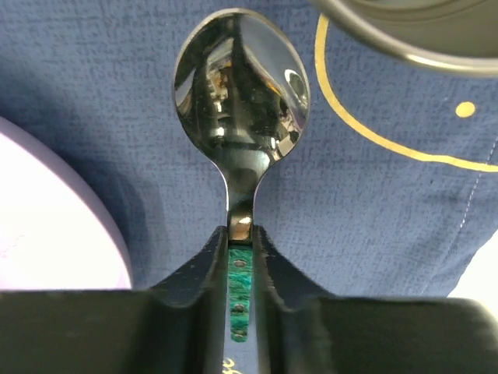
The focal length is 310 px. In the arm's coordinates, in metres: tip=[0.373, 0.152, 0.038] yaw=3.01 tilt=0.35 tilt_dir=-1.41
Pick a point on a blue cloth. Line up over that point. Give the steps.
Blue cloth: at (374, 220)
Going straight down, the gripper lands at: (241, 231)
Offset right in the image ≈ 0.067 m
Offset up in the image ≈ 0.002 m
Image right, in the arm's axes = (cos(yaw), sin(yaw)) = (cos(3.01), sin(3.01)) = (-0.991, 0.131)
Image up, in the arm's axes = (-sin(yaw), cos(yaw)) = (-0.131, -0.991)
Move = offset right × image right + offset up × image up = 0.067 × (-0.991, 0.131) + 0.002 × (-0.131, -0.991) = (-0.067, 0.007) m
New position = tip + move = (0.373, 0.152) + (-0.067, 0.007) = (0.306, 0.159) m
Length of the move = √((-0.067)² + 0.007²) = 0.067 m
Lined up already (within 0.02 m)? 0.067 ≥ 0.02, so no
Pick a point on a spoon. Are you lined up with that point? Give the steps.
Spoon: at (241, 86)
Going straight down, the gripper lands at: (241, 231)
Offset right in the image ≈ 0.001 m
Offset up in the image ≈ 0.071 m
Image right, in the arm's axes = (cos(yaw), sin(yaw)) = (cos(3.01), sin(3.01)) = (-0.991, 0.131)
Image up, in the arm's axes = (-sin(yaw), cos(yaw)) = (-0.131, -0.991)
Move = offset right × image right + offset up × image up = 0.001 × (-0.991, 0.131) + 0.071 × (-0.131, -0.991) = (-0.010, -0.070) m
New position = tip + move = (0.373, 0.152) + (-0.010, -0.070) = (0.363, 0.082) m
Length of the move = √((-0.010)² + (-0.070)²) = 0.071 m
Lined up (within 0.02 m)? 0.071 ≥ 0.02, so no
